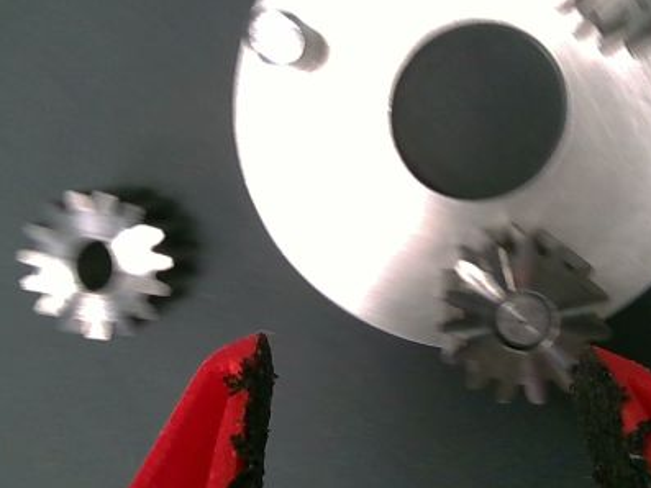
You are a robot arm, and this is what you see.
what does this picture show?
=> a close-up from above of metal gears and a round silver plate on a dark surface, with red gripper fingers at the bottom.
How far would I have to move to get from the silver disc at column 320, row 169 to the surface at column 302, row 403 in a straight line in cm? Reply in plain English.
=> 7.1 cm
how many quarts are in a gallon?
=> four quarts
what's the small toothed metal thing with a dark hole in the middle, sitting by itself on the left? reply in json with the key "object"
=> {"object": "gear"}
Say how far the surface at column 84, row 465 is from the surface at column 422, row 331. I need it in cm. Reply in plain English.
=> Close to 11.7 cm.
When you look at this photo, can you tell me which of the two, the silver disc at column 320, row 169 or the surface at column 84, row 465, is positioned farther away from the camera that took it? Reply in plain English.
=> The surface at column 84, row 465 is further.
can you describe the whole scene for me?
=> a shiny round metal plate with a big hole in it lies on a dark grey surface, with a peg near its upper left edge and gears at its lower and upper right. another gear sits off on its own to the left. two red gripper fingers with rough black patches reach in from the bottom.
Which one is more distant from the lens: the surface at column 302, row 403 or the surface at column 528, row 241? Reply in plain English.
=> That's the surface at column 302, row 403.
